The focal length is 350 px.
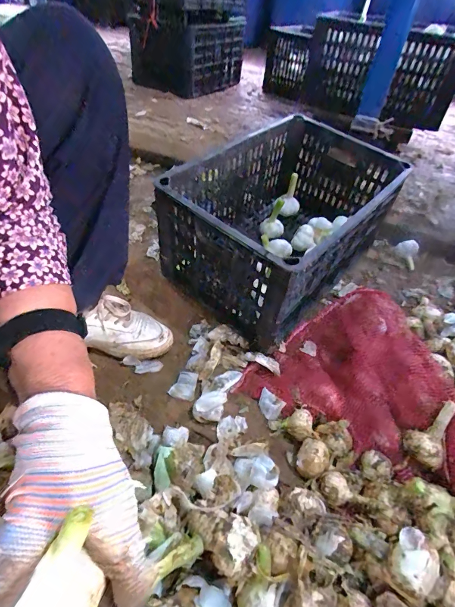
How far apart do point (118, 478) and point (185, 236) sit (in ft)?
1.477

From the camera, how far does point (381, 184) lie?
2.455 ft

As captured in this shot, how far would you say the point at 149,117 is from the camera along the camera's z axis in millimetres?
1208

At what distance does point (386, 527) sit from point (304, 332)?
0.328 metres

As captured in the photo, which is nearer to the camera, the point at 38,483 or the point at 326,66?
the point at 38,483

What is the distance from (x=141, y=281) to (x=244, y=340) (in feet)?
0.867

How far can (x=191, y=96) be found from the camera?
1380mm

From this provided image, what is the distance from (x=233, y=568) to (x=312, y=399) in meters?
0.264

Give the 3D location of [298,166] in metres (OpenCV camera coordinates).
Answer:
(0.176, -0.340, 0.860)

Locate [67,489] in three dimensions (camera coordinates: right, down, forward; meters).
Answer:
(-0.101, 0.117, 0.218)

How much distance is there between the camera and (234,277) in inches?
23.41

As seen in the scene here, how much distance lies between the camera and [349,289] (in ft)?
2.407

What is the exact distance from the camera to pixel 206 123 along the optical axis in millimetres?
1132

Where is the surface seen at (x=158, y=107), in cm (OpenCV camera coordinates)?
(-24.1, -68.8, 121.4)

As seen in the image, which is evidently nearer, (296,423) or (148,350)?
(296,423)

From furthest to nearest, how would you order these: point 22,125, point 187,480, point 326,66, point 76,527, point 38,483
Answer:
point 326,66
point 187,480
point 22,125
point 38,483
point 76,527

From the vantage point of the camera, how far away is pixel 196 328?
66.8 centimetres

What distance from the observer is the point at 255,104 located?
4.333ft

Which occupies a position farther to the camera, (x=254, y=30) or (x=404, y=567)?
(x=254, y=30)

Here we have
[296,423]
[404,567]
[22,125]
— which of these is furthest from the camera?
[296,423]

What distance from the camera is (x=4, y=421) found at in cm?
50.0

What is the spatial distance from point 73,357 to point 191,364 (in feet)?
1.110

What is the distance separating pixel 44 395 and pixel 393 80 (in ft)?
3.861
